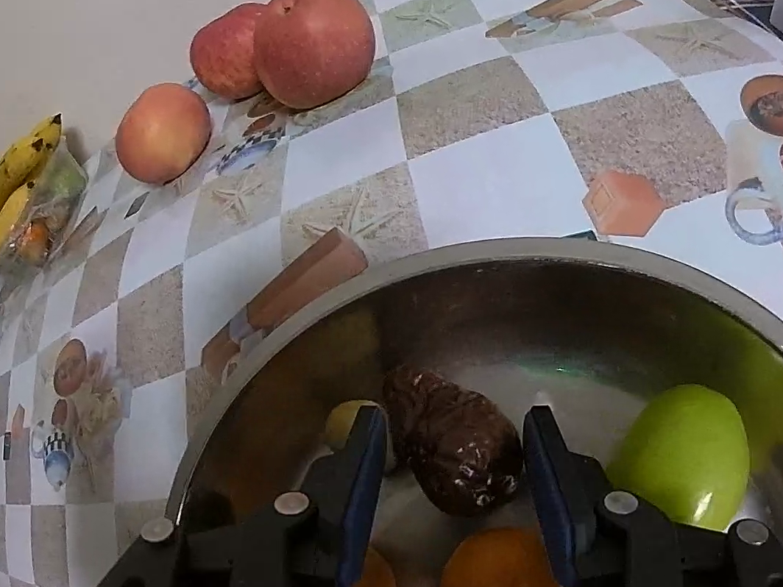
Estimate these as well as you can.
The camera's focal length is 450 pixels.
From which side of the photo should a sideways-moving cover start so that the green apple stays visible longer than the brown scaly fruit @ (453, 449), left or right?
left
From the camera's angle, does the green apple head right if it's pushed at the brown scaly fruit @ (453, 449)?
no
